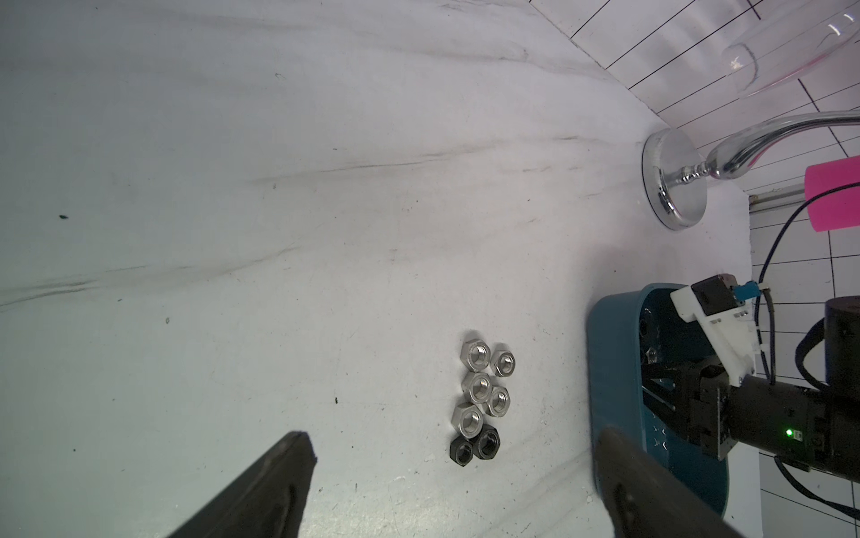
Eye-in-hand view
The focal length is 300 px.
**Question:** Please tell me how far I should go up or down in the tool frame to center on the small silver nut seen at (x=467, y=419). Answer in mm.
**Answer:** Move 141 mm down.

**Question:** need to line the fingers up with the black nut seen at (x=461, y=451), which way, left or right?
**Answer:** The black nut seen at (x=461, y=451)? right.

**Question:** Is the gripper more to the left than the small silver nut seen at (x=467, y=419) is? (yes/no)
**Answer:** Yes

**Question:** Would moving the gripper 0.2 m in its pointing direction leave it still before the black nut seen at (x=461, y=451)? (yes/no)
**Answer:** No

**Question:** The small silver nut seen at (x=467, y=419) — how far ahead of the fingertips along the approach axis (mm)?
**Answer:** Roughly 118 mm.

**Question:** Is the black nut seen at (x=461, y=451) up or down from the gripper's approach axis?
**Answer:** Move down.

